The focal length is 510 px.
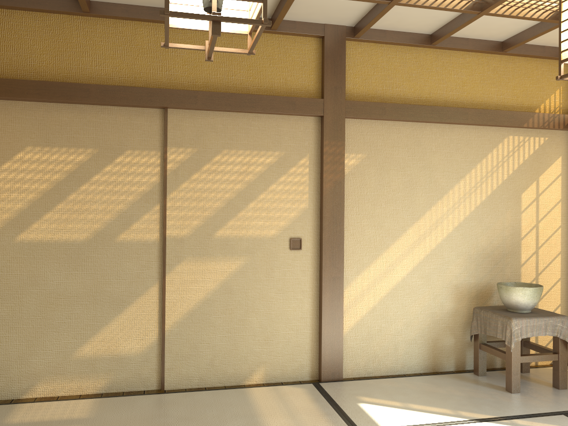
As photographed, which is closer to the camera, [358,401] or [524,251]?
[358,401]

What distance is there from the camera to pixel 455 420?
3481 millimetres

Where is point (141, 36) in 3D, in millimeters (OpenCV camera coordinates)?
(-1121, -1384, 4018)

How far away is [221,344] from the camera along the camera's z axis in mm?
4163

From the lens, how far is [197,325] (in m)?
4.12

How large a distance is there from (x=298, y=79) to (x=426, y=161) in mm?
1357

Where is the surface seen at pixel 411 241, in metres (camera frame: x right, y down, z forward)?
(1.13, 0.25, 4.53)

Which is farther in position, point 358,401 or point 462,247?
point 462,247

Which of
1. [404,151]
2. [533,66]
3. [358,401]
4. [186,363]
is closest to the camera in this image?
[358,401]

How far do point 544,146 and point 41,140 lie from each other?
4.42 m

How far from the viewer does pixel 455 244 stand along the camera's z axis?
4.63 m

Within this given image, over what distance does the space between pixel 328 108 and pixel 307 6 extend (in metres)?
0.82

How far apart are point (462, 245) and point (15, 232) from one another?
3.72m

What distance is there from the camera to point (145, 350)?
4.05 m

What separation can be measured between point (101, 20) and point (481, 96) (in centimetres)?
333

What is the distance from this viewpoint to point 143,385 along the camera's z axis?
405 cm

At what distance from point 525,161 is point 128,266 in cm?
368

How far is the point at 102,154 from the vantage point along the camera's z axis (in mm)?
3980

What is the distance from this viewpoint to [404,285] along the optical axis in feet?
14.8

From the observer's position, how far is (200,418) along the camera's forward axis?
3.49m

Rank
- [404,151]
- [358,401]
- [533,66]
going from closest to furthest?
[358,401]
[404,151]
[533,66]

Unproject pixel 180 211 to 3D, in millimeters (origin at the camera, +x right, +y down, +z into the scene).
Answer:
(-822, -12, 4090)

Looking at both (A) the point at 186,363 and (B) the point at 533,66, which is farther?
(B) the point at 533,66
